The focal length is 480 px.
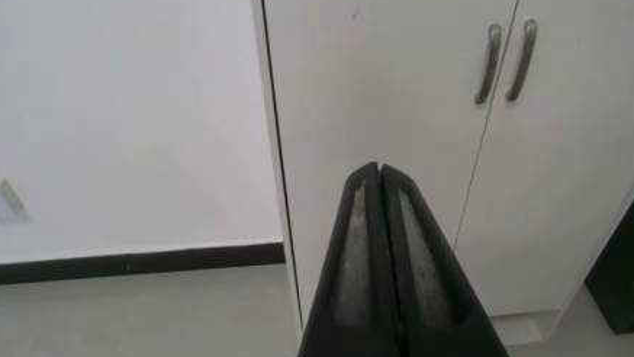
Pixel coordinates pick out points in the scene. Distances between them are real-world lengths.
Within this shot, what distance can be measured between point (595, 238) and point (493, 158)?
27.9 cm

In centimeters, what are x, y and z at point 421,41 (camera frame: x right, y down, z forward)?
(10.5, -13.8, 48.0)

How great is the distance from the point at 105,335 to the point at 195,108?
21.81 inches

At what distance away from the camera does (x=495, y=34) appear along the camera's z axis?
477mm

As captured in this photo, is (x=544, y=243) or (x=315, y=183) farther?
(x=544, y=243)

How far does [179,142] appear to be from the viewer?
2.927ft

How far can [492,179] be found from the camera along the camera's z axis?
627 millimetres

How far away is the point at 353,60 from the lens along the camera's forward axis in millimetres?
484

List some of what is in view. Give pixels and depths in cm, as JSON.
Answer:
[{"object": "cabinet", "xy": [372, 108], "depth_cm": 52.7}]

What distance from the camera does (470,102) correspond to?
1.768 feet

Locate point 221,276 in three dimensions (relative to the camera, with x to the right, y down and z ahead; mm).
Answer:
(-225, 230, 1122)

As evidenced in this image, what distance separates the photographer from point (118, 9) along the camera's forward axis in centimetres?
72.9

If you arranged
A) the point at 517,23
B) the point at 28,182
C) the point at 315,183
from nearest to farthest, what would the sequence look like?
1. the point at 517,23
2. the point at 315,183
3. the point at 28,182

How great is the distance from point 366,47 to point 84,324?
0.918 m

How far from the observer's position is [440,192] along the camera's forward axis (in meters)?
0.634

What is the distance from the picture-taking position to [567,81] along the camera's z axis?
0.529m

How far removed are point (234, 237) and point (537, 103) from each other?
0.723m

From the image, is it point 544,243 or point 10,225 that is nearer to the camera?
point 544,243
